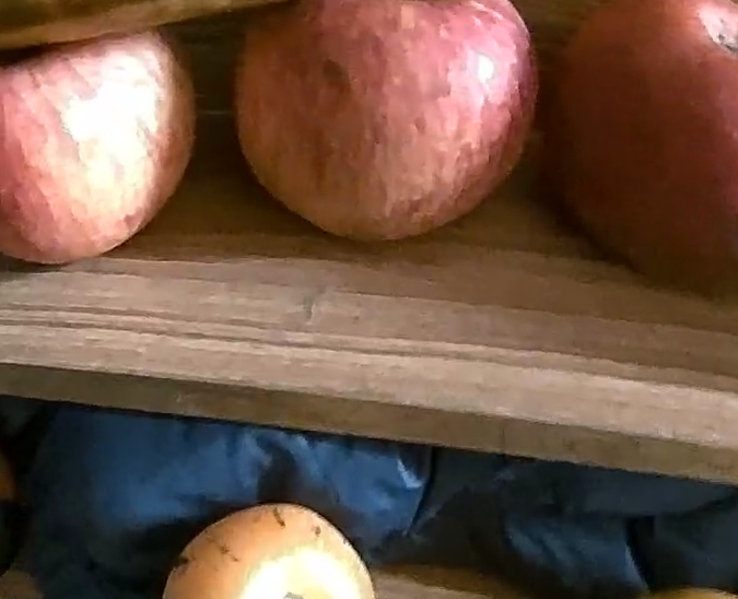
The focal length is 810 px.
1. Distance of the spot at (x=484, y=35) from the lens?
155 mm
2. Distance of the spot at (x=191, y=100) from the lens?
181 mm
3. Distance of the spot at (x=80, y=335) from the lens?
167 mm
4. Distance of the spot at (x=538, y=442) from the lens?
154 mm
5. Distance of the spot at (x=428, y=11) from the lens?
154 mm
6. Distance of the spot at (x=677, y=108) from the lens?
150 mm
